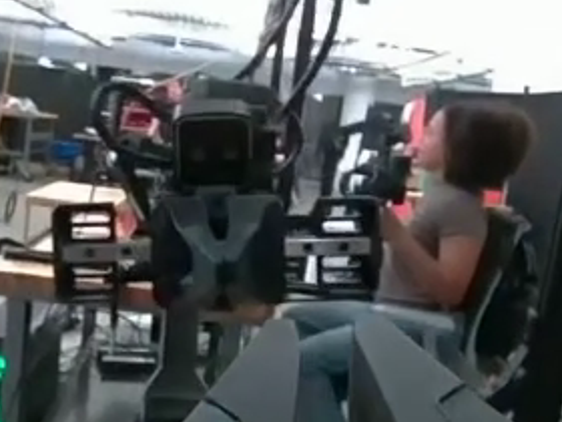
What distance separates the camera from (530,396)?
66.3 cm

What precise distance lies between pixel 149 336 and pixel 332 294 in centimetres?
273.9

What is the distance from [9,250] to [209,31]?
3913mm

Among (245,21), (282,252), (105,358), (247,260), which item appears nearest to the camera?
(247,260)

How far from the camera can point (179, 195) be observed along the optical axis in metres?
0.377

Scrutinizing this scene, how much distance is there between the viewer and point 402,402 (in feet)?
0.236

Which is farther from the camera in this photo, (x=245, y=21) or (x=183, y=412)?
(x=245, y=21)

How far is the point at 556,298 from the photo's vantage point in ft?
2.129

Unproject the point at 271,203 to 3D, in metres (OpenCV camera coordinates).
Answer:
(-0.006, -0.004, 0.358)

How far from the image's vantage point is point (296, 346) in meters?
0.089

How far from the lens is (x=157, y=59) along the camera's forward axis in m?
5.395

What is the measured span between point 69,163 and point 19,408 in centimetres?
376.8

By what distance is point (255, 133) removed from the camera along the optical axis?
0.391 m

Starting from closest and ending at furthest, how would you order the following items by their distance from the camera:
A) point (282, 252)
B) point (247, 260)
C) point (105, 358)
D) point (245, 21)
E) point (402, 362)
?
point (402, 362)
point (247, 260)
point (282, 252)
point (105, 358)
point (245, 21)

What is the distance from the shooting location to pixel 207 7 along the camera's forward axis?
5.363 meters

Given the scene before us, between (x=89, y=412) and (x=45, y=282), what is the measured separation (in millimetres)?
978

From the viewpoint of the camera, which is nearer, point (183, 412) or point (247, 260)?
point (247, 260)

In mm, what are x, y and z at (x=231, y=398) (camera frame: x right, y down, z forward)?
(-6, 21, 72)

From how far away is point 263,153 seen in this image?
15.42 inches

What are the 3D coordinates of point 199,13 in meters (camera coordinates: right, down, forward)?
(-0.674, -1.618, 5.359)

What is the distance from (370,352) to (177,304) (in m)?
0.264

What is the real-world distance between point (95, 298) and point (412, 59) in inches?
193.49

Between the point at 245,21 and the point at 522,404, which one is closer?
the point at 522,404
